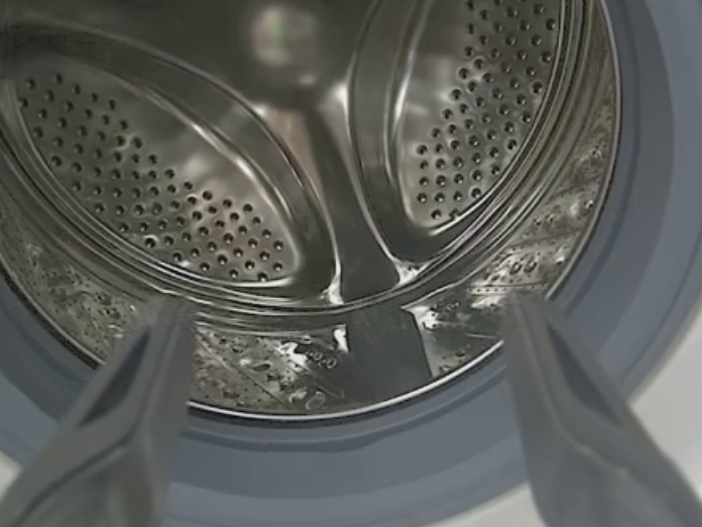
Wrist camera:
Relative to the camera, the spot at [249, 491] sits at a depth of 36.9 cm.
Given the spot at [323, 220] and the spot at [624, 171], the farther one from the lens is the spot at [323, 220].
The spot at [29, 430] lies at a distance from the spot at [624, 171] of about 28.4 cm.
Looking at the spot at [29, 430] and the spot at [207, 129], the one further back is the spot at [207, 129].
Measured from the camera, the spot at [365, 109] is 68.4 cm away.
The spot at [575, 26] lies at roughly 64.6 cm from the camera.
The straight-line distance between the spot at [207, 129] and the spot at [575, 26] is 31.9 cm.
